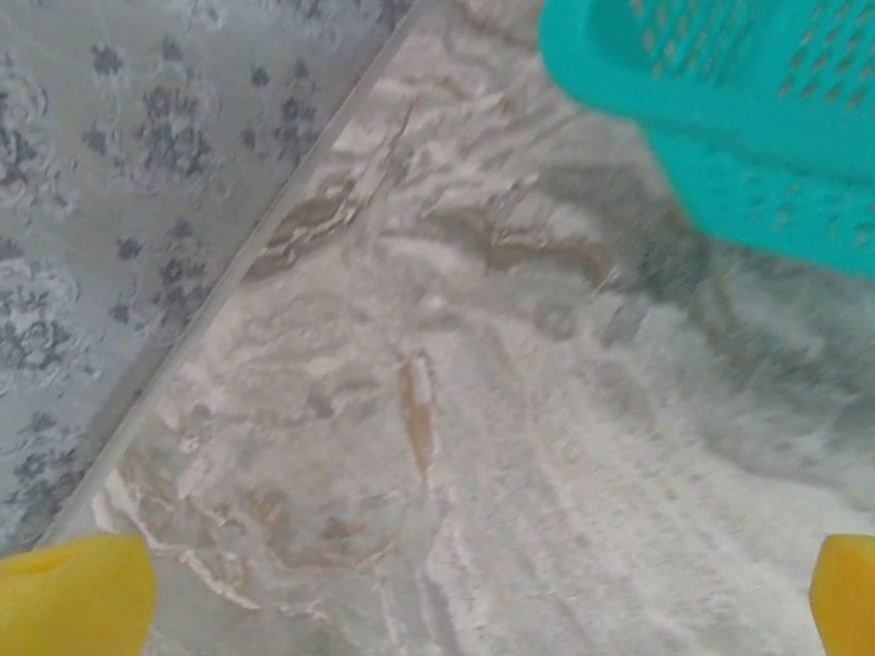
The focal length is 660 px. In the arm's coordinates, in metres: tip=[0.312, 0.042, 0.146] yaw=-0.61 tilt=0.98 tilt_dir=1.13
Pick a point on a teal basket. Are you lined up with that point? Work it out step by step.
Teal basket: pixel (806, 66)
Where the gripper would land if it went straight down: (586, 640)
Gap right in the picture ≈ 0.109 m
Gap up in the picture ≈ 0.210 m
Picture right, in the arm's axes = (cos(yaw), sin(yaw)) = (cos(-0.61), sin(-0.61)) = (0.820, -0.573)
Picture up, in the arm's axes = (-sin(yaw), cos(yaw)) = (0.573, 0.820)
Move = gap right × picture right + gap up × picture up = 0.109 × (0.820, -0.573) + 0.210 × (0.573, 0.820) = (0.210, 0.110) m
New position = tip + move = (0.312, 0.042) + (0.210, 0.110) = (0.522, 0.152) m
Length of the move = √(0.210² + 0.110²) = 0.237 m
Lined up (within 0.02 m)? 0.237 ≥ 0.02, so no
